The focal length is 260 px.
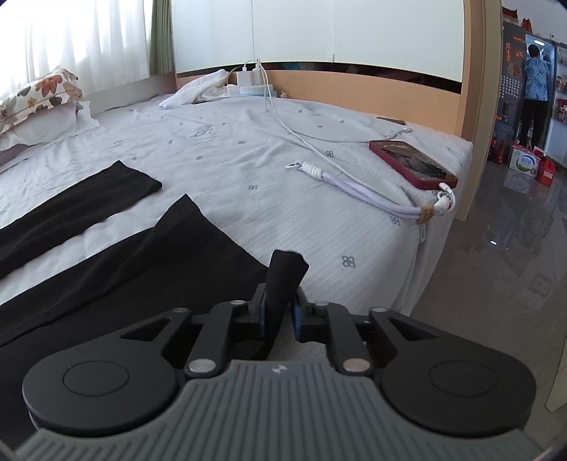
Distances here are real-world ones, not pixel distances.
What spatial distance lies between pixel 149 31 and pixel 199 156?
1.52 m

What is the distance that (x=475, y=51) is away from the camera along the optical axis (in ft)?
1.37

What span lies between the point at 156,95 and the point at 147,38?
0.41m

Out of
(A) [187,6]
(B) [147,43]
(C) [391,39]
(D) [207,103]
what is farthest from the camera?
(B) [147,43]

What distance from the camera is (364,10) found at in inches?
20.01

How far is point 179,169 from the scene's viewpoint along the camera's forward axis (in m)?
0.37

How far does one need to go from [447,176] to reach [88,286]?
427 mm

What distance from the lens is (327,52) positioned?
65.8 centimetres

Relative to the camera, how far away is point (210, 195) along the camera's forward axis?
0.29 metres

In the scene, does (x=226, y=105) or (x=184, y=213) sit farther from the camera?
(x=226, y=105)

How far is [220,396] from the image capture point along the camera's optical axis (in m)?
0.05

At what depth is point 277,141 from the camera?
0.41m

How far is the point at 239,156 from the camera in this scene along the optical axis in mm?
380

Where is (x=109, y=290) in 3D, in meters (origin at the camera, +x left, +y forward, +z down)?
(0.141, 0.180, 0.054)

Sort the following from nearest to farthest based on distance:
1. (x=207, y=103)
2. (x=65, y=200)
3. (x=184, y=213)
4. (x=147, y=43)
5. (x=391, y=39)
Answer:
1. (x=184, y=213)
2. (x=65, y=200)
3. (x=391, y=39)
4. (x=207, y=103)
5. (x=147, y=43)

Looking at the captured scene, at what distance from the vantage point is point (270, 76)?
84.2 centimetres

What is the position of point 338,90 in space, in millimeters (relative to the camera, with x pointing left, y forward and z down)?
(-169, 700, -398)

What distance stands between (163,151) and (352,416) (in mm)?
505

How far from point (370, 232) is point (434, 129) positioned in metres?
0.51

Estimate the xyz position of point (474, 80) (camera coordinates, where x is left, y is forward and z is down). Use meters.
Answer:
(-0.509, 0.480, -0.382)

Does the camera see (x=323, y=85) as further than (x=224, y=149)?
Yes

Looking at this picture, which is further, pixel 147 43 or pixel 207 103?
pixel 147 43

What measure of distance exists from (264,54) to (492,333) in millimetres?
1227
